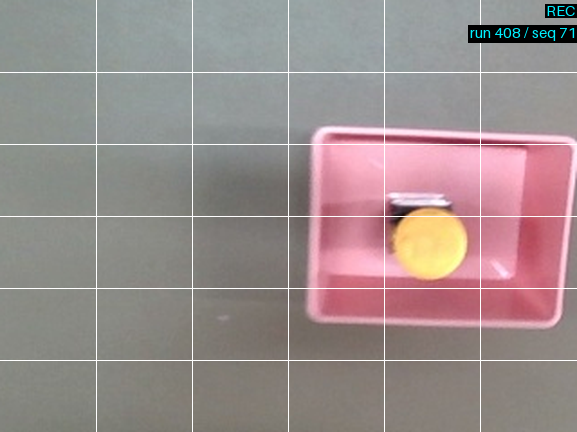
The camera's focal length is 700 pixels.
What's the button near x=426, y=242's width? Probably around 41 mm.
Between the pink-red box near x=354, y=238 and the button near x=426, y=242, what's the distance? Roughly 89 mm.
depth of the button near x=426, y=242 It's 376 mm away.
